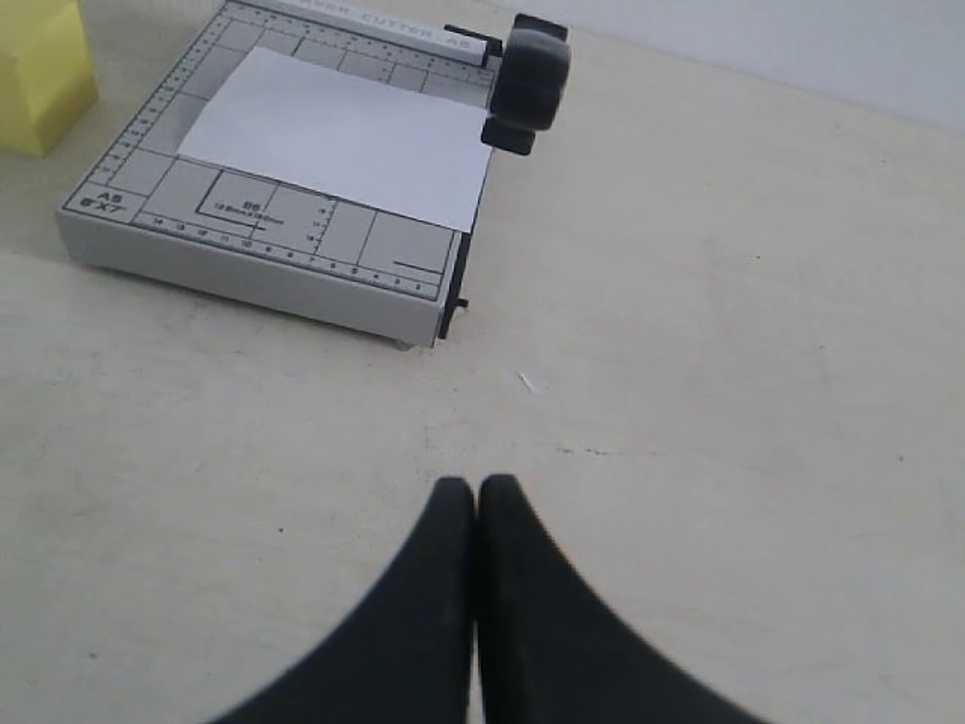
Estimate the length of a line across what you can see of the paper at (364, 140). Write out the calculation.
True span ≈ 15.0 cm
Opposite edges: (213, 99), (484, 173)
Span in the image = √((484 - 213)² + (173 - 99)²) = 281 px
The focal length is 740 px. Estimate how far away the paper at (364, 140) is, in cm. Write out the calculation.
Distance = focal length × true span / span in the image = 740 × 15.0 / 281 = 39.5 cm
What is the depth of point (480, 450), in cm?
33.9
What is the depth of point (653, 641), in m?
0.30
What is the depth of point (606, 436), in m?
0.36
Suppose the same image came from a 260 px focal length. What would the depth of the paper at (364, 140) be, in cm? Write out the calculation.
Distance = focal length × true span / span in the image = 260 × 15.0 / 281 = 13.9 cm
